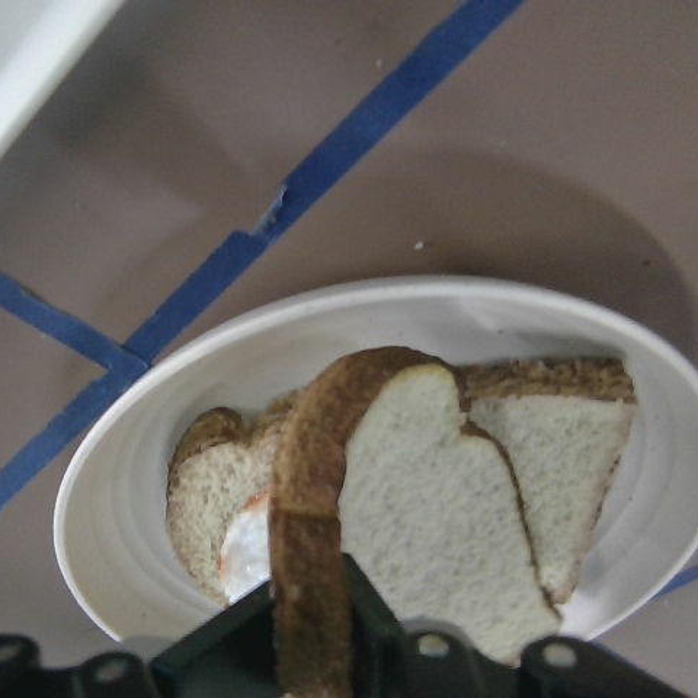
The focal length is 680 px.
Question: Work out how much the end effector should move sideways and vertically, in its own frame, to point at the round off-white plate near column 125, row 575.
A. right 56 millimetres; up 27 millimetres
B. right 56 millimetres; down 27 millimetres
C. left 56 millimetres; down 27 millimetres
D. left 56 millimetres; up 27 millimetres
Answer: C

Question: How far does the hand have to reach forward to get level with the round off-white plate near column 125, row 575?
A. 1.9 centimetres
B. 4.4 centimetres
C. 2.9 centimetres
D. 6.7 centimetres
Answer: D

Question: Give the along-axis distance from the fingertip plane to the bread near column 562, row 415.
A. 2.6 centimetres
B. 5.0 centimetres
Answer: A

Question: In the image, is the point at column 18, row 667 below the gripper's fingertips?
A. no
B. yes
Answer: B

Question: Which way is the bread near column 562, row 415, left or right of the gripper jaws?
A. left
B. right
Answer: B

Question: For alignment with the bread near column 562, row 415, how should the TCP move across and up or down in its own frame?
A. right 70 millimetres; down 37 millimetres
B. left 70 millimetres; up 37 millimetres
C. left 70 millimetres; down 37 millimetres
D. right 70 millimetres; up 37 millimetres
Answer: D

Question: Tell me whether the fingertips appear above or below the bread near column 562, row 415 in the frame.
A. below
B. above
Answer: A

